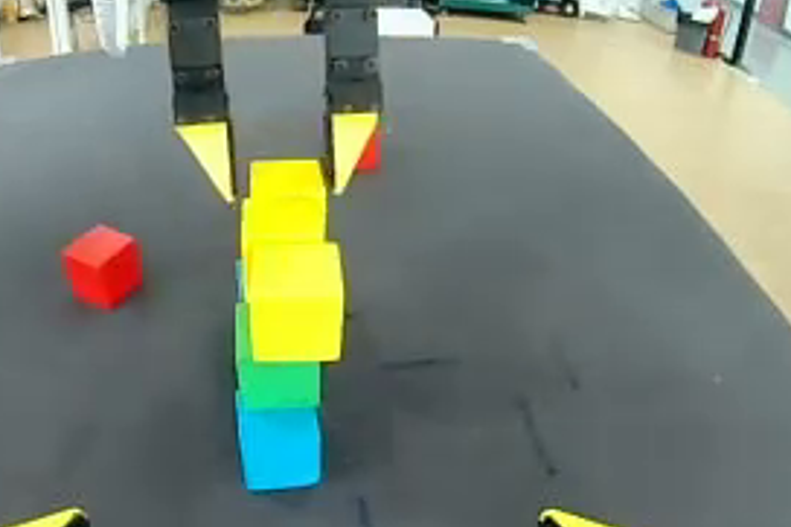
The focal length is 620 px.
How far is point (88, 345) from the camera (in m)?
0.299
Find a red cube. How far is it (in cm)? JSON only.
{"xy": [100, 260], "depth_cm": 30.5}
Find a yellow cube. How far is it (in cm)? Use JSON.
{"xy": [295, 280], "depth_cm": 20.1}
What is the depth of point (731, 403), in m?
0.274
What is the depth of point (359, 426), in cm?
26.7
